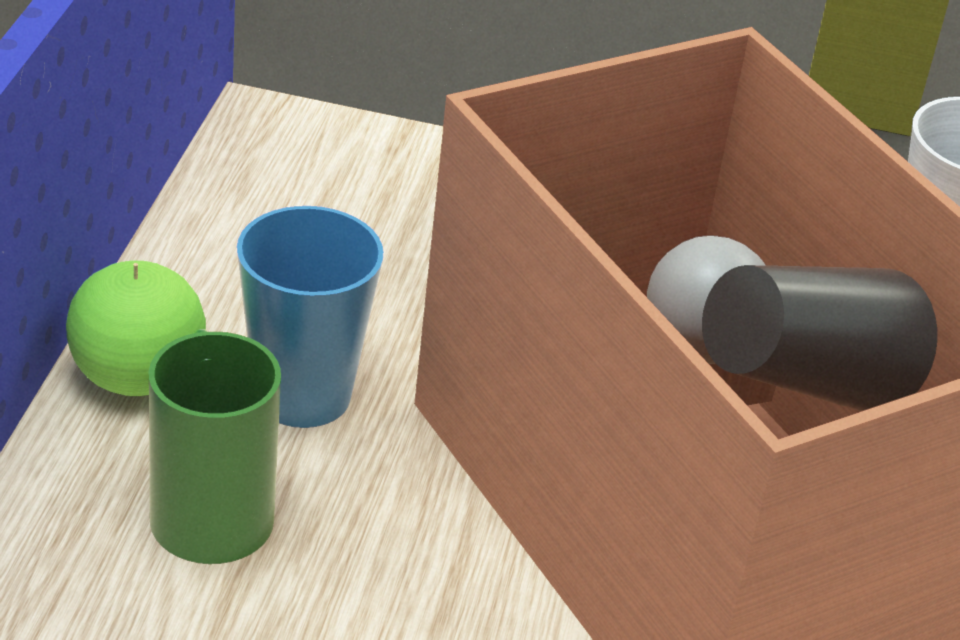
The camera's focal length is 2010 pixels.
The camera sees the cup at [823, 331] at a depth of 96.8 cm.
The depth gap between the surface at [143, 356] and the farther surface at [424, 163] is 25.9 cm.
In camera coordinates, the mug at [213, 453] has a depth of 103.9 cm.
